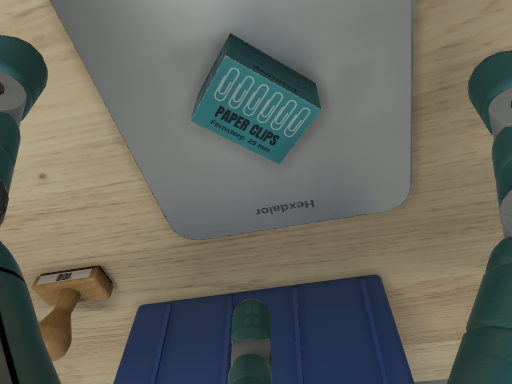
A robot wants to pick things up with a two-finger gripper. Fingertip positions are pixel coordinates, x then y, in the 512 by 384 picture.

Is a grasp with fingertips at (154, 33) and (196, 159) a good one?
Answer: No

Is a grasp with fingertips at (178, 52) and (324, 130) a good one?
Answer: Yes

